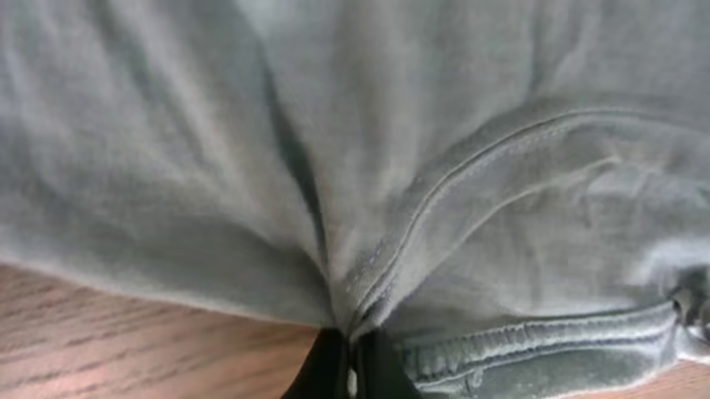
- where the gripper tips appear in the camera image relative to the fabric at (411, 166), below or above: below
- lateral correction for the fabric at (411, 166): right
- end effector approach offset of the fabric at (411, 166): 0.02 m
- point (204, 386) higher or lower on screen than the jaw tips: lower
